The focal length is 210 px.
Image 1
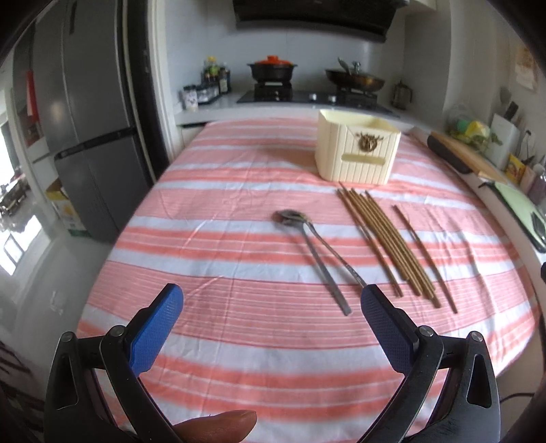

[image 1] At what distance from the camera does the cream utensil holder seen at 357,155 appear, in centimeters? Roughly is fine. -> Around 37 centimeters.
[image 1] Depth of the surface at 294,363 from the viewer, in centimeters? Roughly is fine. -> That's 18 centimeters.
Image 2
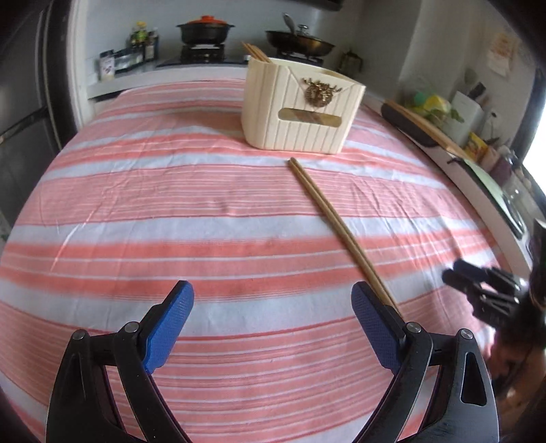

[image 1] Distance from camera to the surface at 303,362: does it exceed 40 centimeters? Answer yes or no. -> No.
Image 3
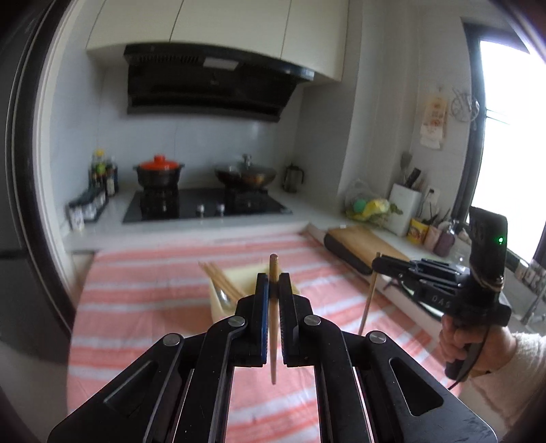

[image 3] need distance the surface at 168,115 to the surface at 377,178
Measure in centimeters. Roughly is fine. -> Looks like 119 centimeters.
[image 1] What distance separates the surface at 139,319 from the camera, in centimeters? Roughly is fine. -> Maybe 7 centimeters.
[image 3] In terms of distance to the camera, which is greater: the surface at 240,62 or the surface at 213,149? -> the surface at 213,149
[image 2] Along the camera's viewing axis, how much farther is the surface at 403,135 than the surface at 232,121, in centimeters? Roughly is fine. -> 19 centimeters farther.
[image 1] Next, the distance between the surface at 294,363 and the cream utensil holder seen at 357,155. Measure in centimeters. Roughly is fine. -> About 36 centimeters apart.
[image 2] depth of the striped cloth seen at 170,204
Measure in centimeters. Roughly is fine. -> It's about 19 centimeters away.
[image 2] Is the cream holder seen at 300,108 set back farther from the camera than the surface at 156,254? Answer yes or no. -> Yes.
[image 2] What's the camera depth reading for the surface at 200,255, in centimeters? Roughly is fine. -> The depth is 16 centimeters.
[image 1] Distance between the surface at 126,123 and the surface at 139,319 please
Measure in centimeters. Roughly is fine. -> Somewhere around 95 centimeters.
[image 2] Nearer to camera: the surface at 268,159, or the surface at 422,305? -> The surface at 422,305 is in front.
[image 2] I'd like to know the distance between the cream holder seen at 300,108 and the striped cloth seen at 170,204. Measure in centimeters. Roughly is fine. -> Looks like 20 centimeters.
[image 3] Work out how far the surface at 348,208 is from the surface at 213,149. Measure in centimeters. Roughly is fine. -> Straight line: 83 centimeters.
